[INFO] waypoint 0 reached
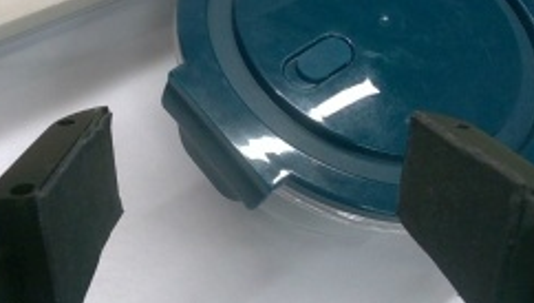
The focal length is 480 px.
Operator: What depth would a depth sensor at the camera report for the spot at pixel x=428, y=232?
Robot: about 10.0 centimeters
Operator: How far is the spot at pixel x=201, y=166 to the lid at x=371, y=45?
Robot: about 7.3 centimeters
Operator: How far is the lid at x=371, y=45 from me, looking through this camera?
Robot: about 17.0 centimeters
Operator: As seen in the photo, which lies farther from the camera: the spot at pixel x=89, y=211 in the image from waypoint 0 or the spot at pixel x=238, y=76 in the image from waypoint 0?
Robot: the spot at pixel x=238, y=76 in the image from waypoint 0
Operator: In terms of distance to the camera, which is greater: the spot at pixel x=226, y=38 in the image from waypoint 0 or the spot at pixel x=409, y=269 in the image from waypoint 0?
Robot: the spot at pixel x=409, y=269 in the image from waypoint 0
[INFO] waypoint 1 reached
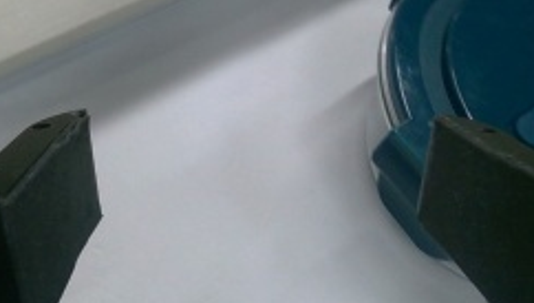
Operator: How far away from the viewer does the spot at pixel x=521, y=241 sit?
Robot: about 8.4 centimeters
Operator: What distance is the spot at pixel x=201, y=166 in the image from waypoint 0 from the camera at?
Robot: about 16.4 centimeters
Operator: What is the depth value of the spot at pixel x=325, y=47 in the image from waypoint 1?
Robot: about 25.8 centimeters
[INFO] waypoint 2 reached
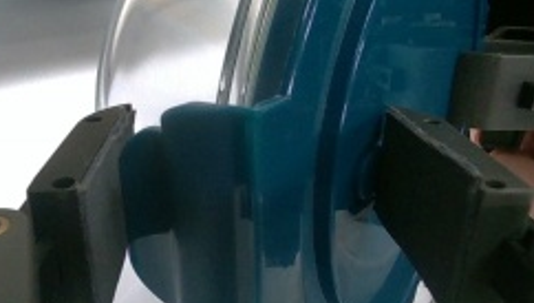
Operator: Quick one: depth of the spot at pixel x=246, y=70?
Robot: about 9.1 centimeters
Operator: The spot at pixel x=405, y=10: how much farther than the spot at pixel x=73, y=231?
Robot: about 4.7 centimeters
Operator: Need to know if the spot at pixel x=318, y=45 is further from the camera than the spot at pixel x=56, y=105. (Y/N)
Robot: N
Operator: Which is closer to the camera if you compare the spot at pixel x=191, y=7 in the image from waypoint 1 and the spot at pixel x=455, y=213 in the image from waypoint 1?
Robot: the spot at pixel x=455, y=213 in the image from waypoint 1
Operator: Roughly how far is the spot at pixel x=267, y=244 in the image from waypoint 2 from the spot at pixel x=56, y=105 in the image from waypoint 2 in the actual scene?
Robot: about 18.6 centimeters
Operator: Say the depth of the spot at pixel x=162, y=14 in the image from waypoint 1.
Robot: about 24.9 centimeters
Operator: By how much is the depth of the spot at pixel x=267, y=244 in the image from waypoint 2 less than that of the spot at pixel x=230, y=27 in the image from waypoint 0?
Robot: 7.6 centimeters
